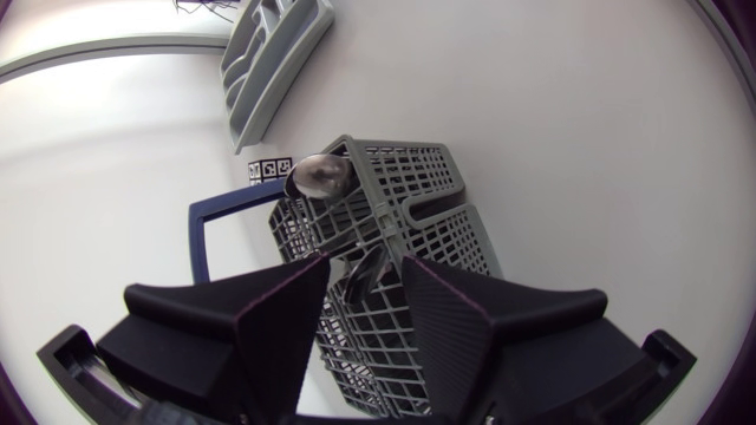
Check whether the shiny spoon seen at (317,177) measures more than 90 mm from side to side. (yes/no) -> No.
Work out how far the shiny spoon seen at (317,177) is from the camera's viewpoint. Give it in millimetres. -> 151 mm.
